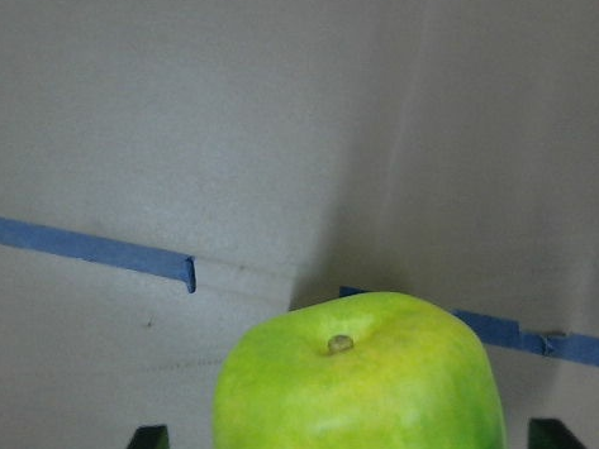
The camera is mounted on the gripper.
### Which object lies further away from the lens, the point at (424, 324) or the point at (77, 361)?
the point at (77, 361)

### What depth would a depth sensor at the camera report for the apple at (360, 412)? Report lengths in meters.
~0.133 meters

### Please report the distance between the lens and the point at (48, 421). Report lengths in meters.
~0.230 meters

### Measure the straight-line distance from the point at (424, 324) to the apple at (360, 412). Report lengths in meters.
~0.032 meters

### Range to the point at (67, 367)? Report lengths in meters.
~0.222 meters

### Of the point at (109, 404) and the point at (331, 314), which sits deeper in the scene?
the point at (109, 404)

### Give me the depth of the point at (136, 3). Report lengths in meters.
~0.183 meters

